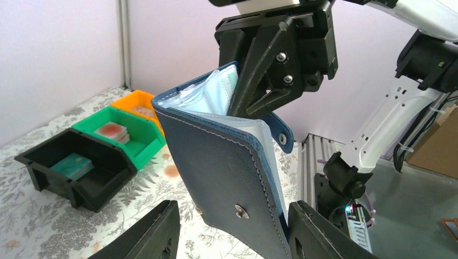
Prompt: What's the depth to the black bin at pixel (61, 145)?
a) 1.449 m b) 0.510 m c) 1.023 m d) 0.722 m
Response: b

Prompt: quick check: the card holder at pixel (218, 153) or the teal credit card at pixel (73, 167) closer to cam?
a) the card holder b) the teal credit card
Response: a

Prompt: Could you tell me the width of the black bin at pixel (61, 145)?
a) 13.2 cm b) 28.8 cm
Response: a

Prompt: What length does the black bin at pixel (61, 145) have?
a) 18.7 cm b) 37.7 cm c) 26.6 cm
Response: a

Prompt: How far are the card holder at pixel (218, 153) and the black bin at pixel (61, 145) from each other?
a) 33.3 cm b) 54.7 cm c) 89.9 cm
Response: b

